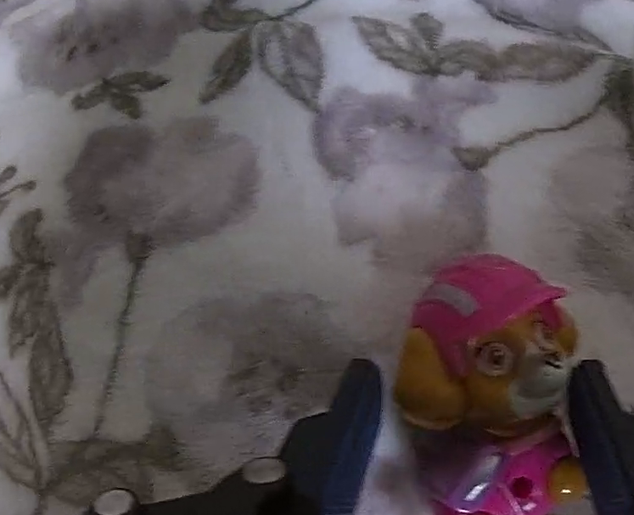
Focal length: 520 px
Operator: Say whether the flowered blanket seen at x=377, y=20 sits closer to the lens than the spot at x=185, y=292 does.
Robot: No
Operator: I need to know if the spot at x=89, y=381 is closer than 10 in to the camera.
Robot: Yes
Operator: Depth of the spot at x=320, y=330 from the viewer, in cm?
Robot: 13.7
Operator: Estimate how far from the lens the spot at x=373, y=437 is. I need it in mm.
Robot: 104
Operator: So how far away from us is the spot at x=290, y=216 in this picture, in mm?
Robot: 147
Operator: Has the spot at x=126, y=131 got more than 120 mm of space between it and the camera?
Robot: Yes
